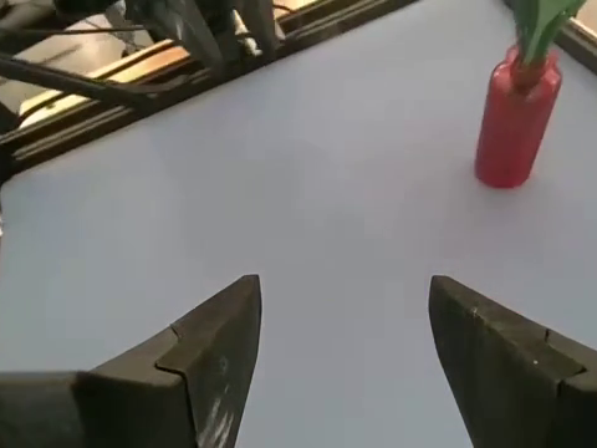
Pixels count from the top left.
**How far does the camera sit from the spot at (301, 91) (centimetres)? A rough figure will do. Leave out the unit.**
54

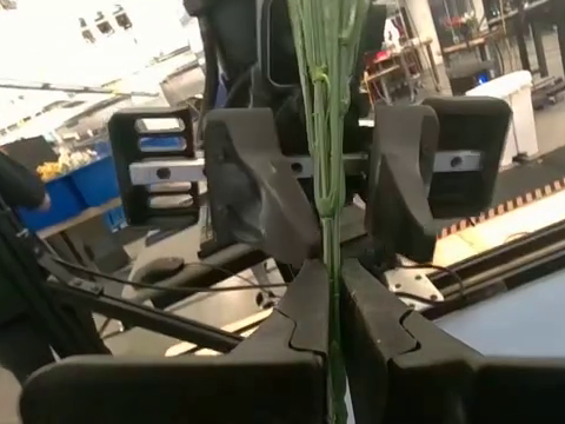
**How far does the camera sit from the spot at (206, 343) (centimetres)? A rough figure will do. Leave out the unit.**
48

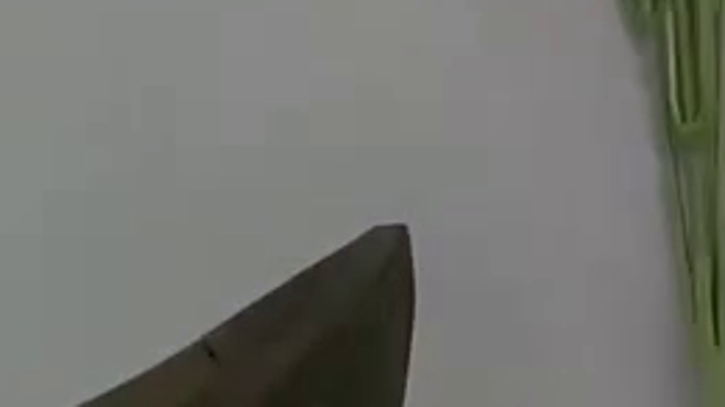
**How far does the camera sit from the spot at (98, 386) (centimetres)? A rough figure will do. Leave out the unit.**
17

